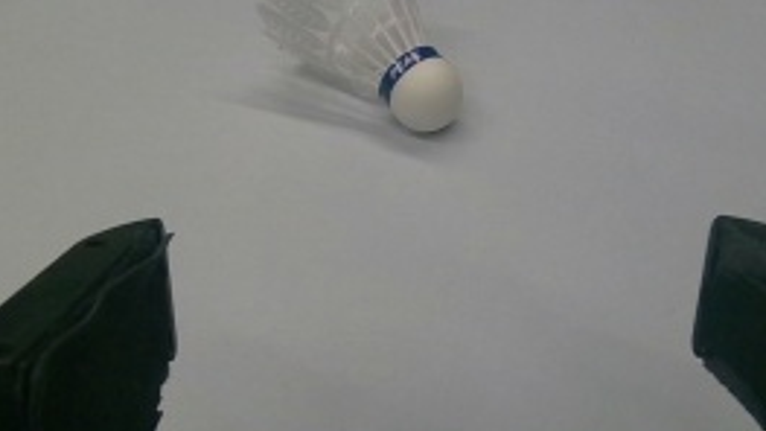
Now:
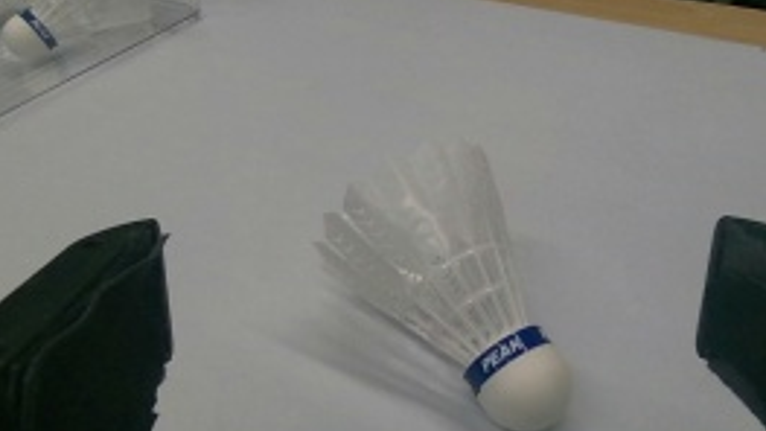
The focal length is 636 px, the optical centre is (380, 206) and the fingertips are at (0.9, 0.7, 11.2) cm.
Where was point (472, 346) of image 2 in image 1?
[382, 65]
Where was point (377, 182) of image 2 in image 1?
out of view
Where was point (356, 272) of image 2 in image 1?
[291, 22]
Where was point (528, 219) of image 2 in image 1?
[443, 16]
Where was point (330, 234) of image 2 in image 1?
out of view
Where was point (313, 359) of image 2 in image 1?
[260, 109]
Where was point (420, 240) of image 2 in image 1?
out of view
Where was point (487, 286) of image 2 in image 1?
[393, 19]
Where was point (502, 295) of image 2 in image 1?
[405, 26]
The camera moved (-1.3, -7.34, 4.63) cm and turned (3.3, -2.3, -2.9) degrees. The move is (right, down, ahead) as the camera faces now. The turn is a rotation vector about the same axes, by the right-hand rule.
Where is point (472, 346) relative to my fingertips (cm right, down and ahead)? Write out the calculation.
In image 1: (382, 65)
Lens distortion: small
Corrected for the turn = (382, 65) rotated by (-3.3, 2.3, 2.9) degrees = (414, 104)
Shift in y = 104 - 346 = -242 px
Pixels from centre = 104 - 206 = -102 px
Depth = (focal length * move down - pixels from centre * move ahead) / shift = (636 * (-7.34) - (-102) * 4.63) / (-242) = (-4668.24 - (-472.26)) / (-242) = -4195.98 / (-242) = 17.3 cm
Right of the camera = (x - centre x) * depth / focal length = (472 - 380) * 17.3 / 636 = 2.5 cm
Down from the camera = (y - centre y) * depth / focal length = (346 - 206) * 17.3 / 636 = 3.8 cm
Offset = (right, down, depth) - fingertips = (2.5, 3.8, 17.3) - (0.9, 0.7, 11.2) = (1.6, 3.1, 6.1) cm
Would the fingertips close on that exact spot? no
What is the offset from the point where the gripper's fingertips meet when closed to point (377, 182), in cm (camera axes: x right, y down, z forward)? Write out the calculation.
In image 1: out of view, so can't triangulate
Estimated depth ~ 18.1 cm
Right of the camera = (x - centre x) * depth / focal length = (377 - 380) * 18.1 / 636 = -0.1 cm
Down from the camera = (y - centre y) * depth / focal length = (182 - 206) * 18.1 / 636 = -0.7 cm
Offset = (right, down, depth) - fingertips = (-0.1, -0.7, 18.1) - (0.9, 0.7, 11.2) = (-1.0, -1.4, 6.9) cm
Would the fingertips close on that exact spot? no
